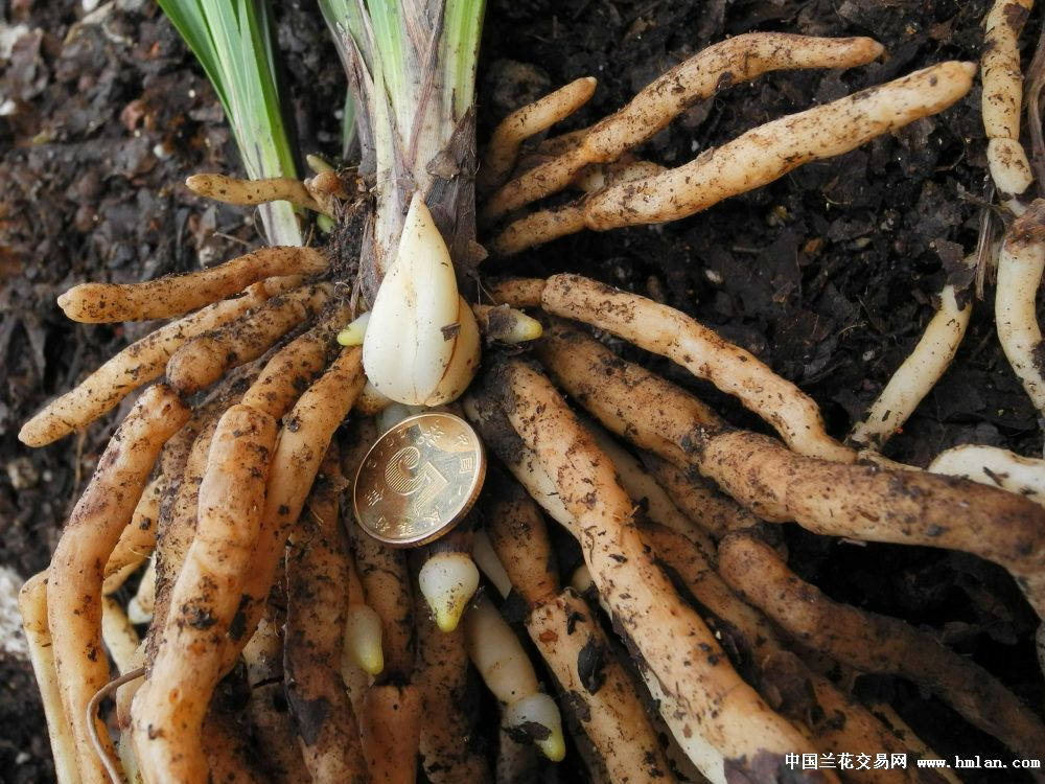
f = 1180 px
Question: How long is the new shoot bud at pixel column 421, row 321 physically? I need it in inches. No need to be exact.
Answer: Around 1 inch

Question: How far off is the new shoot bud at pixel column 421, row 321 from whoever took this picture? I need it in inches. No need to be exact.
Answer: Around 6 inches

